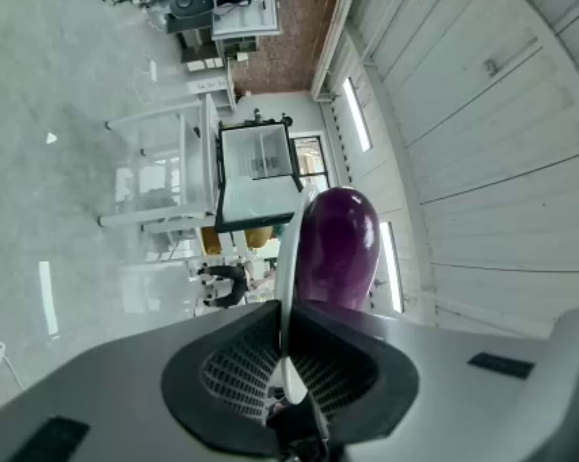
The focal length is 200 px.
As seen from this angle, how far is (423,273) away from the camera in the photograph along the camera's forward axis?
2293 millimetres

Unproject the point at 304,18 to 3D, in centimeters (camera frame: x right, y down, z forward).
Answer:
(28.5, -343.3, 228.7)

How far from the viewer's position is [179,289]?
2.08 meters

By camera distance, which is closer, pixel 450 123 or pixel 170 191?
pixel 450 123

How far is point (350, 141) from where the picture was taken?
3782mm

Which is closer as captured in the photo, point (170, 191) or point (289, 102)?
point (170, 191)

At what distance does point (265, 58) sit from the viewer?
122.01 inches

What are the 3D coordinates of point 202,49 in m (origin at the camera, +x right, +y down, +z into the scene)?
(-1.440, -2.973, 2.434)

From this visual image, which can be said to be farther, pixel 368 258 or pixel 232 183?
pixel 232 183

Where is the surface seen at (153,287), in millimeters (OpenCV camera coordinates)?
(-1163, 526, 1579)

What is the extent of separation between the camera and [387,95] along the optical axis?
7.625 ft

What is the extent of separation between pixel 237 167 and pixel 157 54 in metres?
1.99

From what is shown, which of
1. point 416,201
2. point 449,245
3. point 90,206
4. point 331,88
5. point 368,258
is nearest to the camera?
point 368,258

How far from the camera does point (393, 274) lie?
2.55 m

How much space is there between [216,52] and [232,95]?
90.8 cm

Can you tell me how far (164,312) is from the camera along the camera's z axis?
168.7 cm

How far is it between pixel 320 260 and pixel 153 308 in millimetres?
1949

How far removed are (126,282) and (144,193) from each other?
0.80 m

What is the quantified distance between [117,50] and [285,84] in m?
3.82

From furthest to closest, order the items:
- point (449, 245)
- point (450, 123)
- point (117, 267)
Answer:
1. point (449, 245)
2. point (450, 123)
3. point (117, 267)

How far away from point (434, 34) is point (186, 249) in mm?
3620

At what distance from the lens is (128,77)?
1.18m

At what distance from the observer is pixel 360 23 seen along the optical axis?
2.19m
